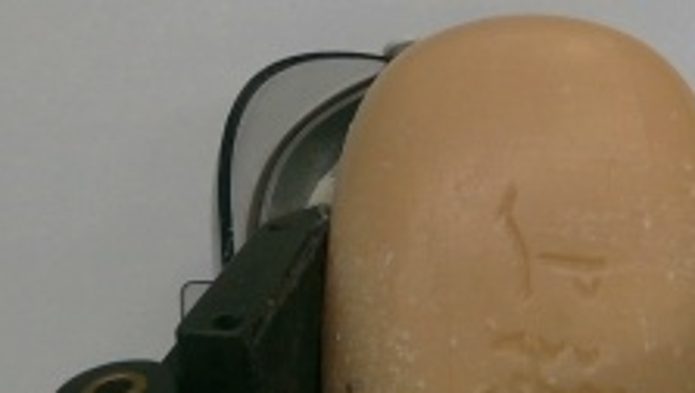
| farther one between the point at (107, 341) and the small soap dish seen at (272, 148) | the point at (107, 341) |
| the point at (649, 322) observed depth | 69mm |
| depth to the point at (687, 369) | 68mm |
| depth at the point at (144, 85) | 212mm |
